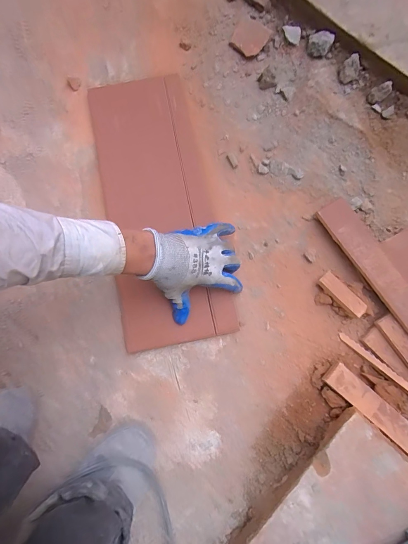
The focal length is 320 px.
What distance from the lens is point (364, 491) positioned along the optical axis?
1.459 ft

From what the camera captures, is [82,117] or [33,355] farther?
[82,117]

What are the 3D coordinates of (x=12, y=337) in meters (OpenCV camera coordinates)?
(-0.315, 0.108, 0.519)

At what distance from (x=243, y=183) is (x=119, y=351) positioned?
1.212ft

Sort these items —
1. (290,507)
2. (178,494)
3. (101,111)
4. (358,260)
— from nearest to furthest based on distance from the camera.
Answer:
1. (290,507)
2. (178,494)
3. (358,260)
4. (101,111)

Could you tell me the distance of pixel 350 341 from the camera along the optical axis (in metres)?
0.53

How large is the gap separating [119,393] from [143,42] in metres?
0.66

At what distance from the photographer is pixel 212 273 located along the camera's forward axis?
462 millimetres

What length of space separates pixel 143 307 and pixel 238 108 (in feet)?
1.38

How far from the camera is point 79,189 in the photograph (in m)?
0.58

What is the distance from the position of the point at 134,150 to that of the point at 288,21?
0.42m

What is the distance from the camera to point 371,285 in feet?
1.76

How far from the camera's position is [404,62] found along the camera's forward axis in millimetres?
589

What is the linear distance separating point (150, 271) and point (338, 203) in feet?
1.15

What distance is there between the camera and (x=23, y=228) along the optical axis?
313 millimetres

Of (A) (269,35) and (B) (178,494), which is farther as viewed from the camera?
(A) (269,35)

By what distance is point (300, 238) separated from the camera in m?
0.56

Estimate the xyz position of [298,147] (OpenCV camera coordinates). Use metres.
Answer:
(0.179, -0.235, 0.596)

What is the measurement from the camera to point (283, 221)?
575 millimetres

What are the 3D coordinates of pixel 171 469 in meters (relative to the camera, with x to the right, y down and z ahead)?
(-0.050, 0.305, 0.488)

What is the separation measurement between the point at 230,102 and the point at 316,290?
1.300 ft

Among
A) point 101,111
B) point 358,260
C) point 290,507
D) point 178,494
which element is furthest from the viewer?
point 101,111
